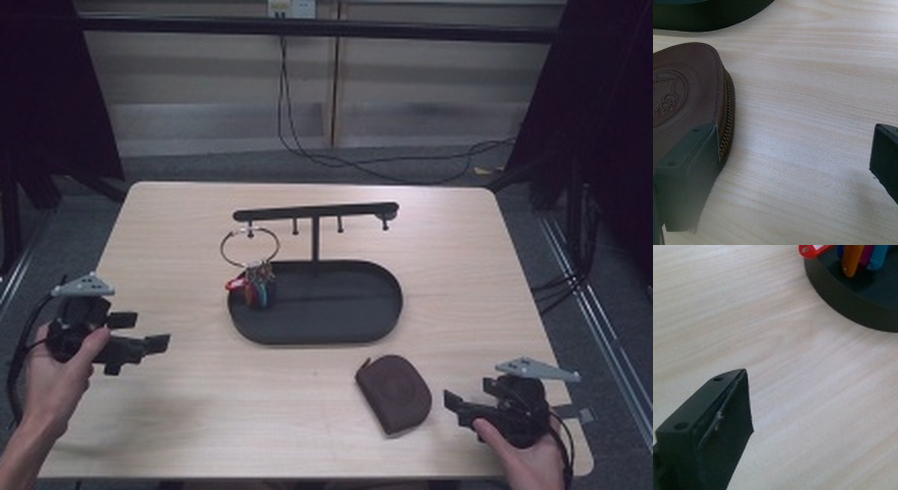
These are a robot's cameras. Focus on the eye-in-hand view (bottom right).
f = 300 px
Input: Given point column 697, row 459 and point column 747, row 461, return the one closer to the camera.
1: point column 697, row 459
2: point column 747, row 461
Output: 1: point column 697, row 459
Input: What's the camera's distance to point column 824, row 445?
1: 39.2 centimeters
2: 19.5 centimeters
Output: 2: 19.5 centimeters
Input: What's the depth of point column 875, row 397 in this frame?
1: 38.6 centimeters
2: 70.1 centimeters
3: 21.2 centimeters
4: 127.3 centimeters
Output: 3: 21.2 centimeters
